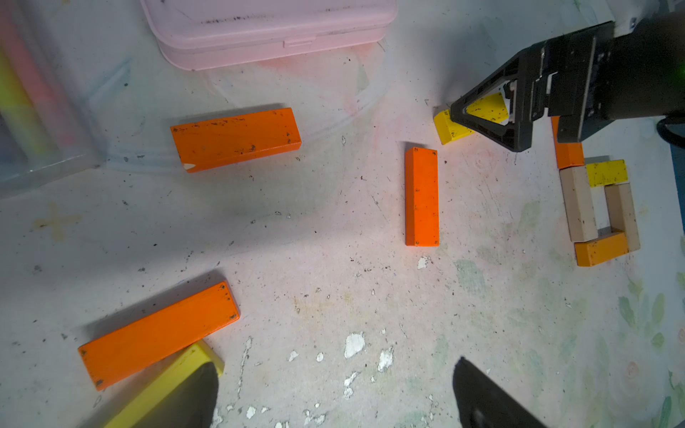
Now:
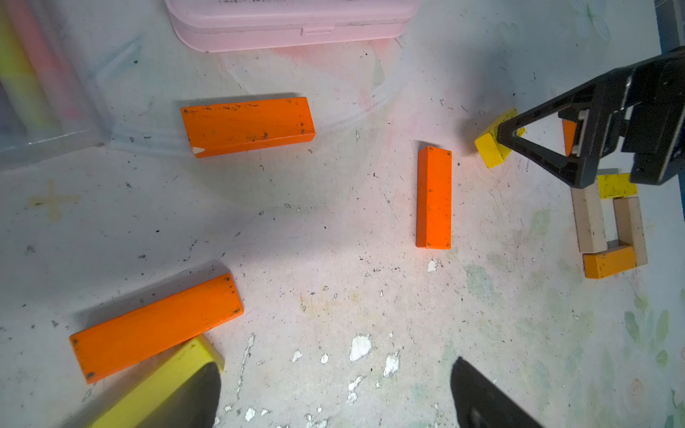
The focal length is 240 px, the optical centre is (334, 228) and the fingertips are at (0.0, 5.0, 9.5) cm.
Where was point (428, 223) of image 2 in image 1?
[416, 222]
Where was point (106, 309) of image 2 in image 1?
[111, 320]
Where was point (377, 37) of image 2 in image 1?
[359, 42]
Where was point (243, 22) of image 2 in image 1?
[225, 40]
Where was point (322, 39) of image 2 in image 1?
[305, 49]
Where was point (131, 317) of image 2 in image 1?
[134, 327]
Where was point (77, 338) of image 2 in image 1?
[85, 349]
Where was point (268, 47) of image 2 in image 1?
[252, 61]
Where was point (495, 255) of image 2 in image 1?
[485, 249]
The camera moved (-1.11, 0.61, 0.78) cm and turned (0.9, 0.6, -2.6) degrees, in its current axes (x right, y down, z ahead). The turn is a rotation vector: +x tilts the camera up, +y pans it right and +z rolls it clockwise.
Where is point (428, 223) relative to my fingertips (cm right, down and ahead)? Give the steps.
Match in image 1: (416, 222)
Lens distortion: small
With the camera's turn undone = (416, 222) rotated by (-0.9, -0.6, 2.6) degrees = (413, 229)
Parallax in x = 413 - 428 = -15 px
Pixels from centre = 413 - 334 = 79 px
Depth = (focal length × move right - pixels from centre × move ahead) / parallax = (240 × (-1.11) - 79 × 0.78) / (-15) = (-266.4 - 61.62) / (-15) = -328.02 / (-15) = 21.9 cm
Right of the camera = (x - centre x) × depth / focal length = (428 - 334) × 21.9 / 240 = 8.6 cm
Down from the camera = (y - centre y) × depth / focal length = (223 - 228) × 21.9 / 240 = -0.5 cm
From the fingertips = (right, down, depth) - fingertips = (8.6, -0.5, 21.9) - (0.0, 5.0, 9.5) = (8.6, -5.5, 12.4) cm
Between the fingers? no
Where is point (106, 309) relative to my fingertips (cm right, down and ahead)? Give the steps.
Match in image 1: (111, 320)
Lens distortion: small
With the camera's turn undone = (111, 320) rotated by (-0.9, -0.6, 2.6) degrees = (101, 315)
Parallax in y = 315 - 309 = 6 px, too small to triangulate
Depth by eye ≈ 15.1 cm
Right of the camera ≈ -14.3 cm
Down from the camera ≈ 4.7 cm
From the fingertips = (right, down, depth) - fingertips = (-14.3, 4.7, 15.1) - (0.0, 5.0, 9.5) = (-14.3, -0.3, 5.6) cm
Between the fingers? no
